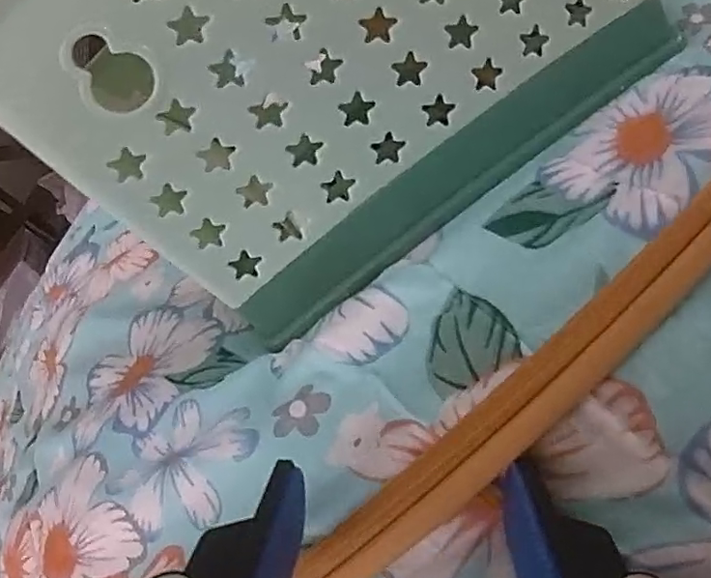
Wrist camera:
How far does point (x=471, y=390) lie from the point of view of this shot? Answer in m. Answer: 0.127 m
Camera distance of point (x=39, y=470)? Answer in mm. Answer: 221 mm
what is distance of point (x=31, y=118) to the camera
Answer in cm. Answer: 13.2 cm
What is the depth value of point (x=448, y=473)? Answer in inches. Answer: 4.4 in
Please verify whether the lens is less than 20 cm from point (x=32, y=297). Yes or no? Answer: no
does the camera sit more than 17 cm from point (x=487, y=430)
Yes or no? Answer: no
